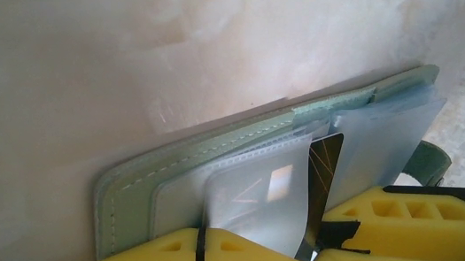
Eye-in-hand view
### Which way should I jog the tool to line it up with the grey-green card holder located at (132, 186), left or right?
It's left for the grey-green card holder located at (132, 186).

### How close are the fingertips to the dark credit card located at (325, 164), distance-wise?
My estimate: 4.7 centimetres.

